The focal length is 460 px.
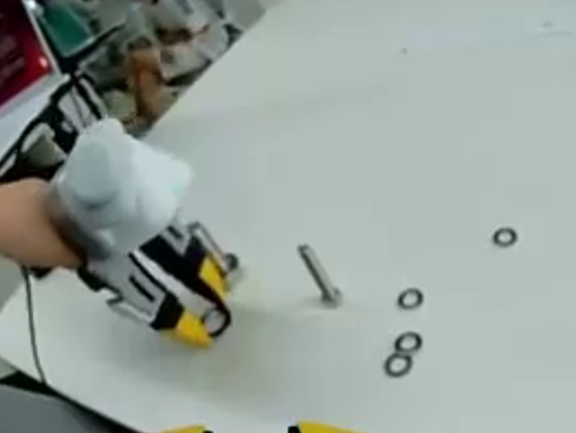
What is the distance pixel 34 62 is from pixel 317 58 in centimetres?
51.9

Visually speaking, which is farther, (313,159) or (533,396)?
(313,159)

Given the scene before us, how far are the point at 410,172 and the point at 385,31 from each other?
0.416m

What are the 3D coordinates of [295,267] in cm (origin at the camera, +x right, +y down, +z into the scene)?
(0.7, 4.5, 41.1)

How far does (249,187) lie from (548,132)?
0.338 meters

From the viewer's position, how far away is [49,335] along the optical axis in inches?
19.34

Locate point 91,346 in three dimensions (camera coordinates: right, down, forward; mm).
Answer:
(-203, 137, 442)

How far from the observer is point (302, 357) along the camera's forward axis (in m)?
0.332

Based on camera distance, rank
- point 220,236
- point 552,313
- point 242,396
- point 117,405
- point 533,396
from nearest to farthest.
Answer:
point 533,396 → point 552,313 → point 242,396 → point 117,405 → point 220,236

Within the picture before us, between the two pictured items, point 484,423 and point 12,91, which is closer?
point 484,423

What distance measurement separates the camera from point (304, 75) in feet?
2.443

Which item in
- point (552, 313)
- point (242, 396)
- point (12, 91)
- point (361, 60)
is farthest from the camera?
point (12, 91)

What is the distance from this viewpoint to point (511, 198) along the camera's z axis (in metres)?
0.358

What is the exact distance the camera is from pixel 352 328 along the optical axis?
33.3 cm

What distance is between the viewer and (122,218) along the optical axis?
254mm

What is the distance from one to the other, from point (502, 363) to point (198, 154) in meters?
0.532

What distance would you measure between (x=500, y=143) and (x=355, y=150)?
0.163 m

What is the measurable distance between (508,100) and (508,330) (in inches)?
11.37

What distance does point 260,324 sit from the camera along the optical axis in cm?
37.4

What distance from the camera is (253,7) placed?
3.445 metres

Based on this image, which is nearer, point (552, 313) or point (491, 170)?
point (552, 313)

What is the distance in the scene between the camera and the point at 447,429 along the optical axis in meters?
0.245

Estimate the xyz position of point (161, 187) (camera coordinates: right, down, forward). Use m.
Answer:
(-0.074, -0.017, 0.267)
